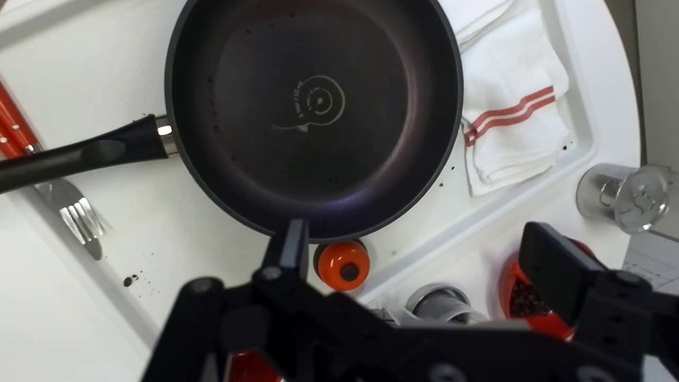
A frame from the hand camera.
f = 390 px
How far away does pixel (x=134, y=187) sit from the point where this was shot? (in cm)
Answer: Estimated at 41 cm.
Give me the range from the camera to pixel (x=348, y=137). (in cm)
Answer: 45 cm from the camera.
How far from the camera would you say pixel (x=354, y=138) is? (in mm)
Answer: Around 450 mm.
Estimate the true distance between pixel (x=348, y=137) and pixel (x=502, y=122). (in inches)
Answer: roughly 8 in
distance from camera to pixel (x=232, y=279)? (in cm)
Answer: About 46 cm from the camera.
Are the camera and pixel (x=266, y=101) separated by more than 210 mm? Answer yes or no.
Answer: yes
